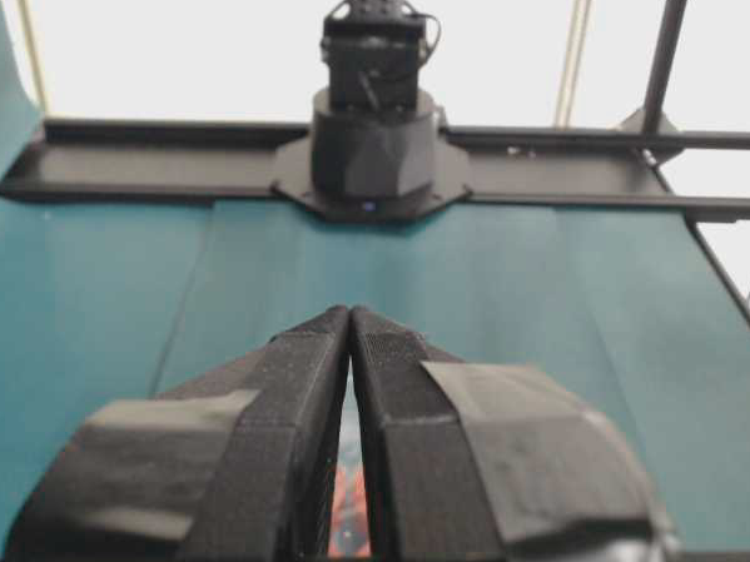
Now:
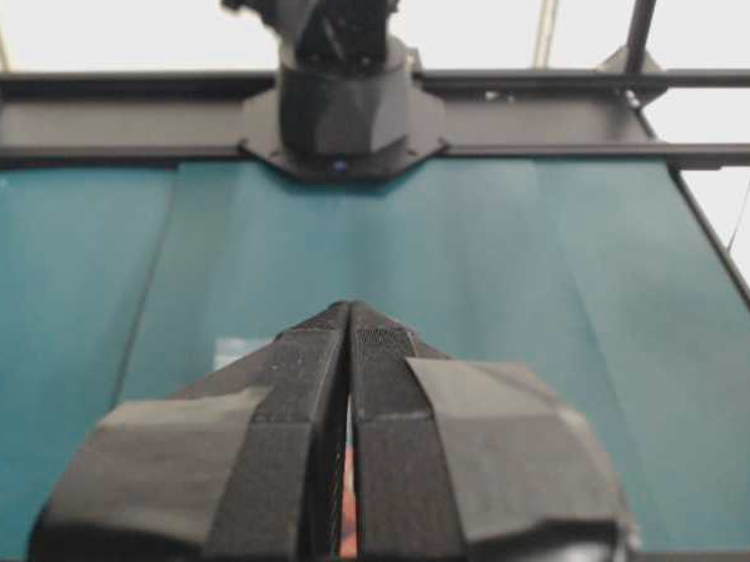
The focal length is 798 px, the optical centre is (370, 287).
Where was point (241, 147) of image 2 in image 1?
[273, 188]
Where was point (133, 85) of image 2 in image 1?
[173, 132]
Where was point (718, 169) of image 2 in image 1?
[733, 222]
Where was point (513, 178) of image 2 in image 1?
[534, 224]
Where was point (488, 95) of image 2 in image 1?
[510, 150]
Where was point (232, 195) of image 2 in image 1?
[264, 232]
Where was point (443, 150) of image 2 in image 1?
[467, 196]
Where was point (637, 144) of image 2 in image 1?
[655, 196]
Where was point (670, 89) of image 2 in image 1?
[686, 150]
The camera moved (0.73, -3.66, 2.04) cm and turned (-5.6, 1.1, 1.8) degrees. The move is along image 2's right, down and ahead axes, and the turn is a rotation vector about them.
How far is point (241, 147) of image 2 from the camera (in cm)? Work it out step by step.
Same point in image 1: (273, 188)
Lens distortion: small
Corrected for the turn = (273, 188) rotated by (5.6, -1.1, -1.8) degrees = (251, 111)
Shift in y = 111 - 147 = -36 px
Pixels from centre = 111 - 287 = -176 px
Depth = (focal length * move down - pixels from centre * move ahead) / shift = (798 * (-3.66) - (-176) * 2.04) / (-36) = (-2920.68 - (-359.04)) / (-36) = -2561.64 / (-36) = 71.2 cm
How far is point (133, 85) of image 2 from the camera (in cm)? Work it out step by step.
Same point in image 1: (173, 132)
Lens distortion: small
Corrected for the turn = (173, 132) rotated by (5.6, -1.1, -1.8) degrees = (146, 55)
Shift in y = 55 - 85 = -30 px
Pixels from centre = 55 - 287 = -232 px
Depth = (focal length * move down - pixels from centre * move ahead) / shift = (798 * (-3.66) - (-232) * 2.04) / (-30) = (-2920.68 - (-473.28)) / (-30) = -2447.4 / (-30) = 81.6 cm
